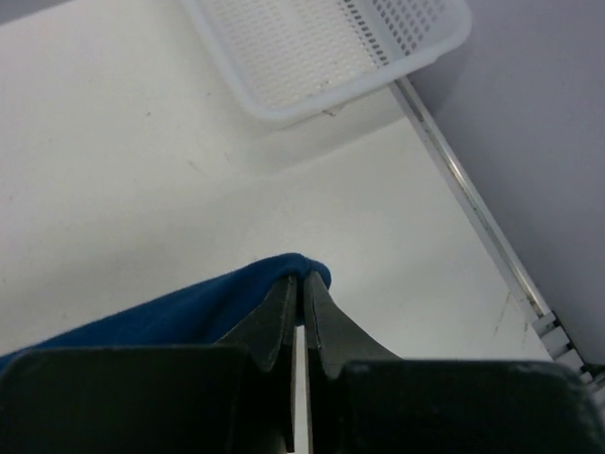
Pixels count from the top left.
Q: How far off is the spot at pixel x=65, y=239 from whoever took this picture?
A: 43.3 cm
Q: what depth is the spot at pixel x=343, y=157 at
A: 47.6 cm
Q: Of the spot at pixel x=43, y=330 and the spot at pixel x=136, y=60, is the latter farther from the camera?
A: yes
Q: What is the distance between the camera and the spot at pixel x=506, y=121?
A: 43.3 cm
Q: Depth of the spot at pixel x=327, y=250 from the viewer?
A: 45.0 cm
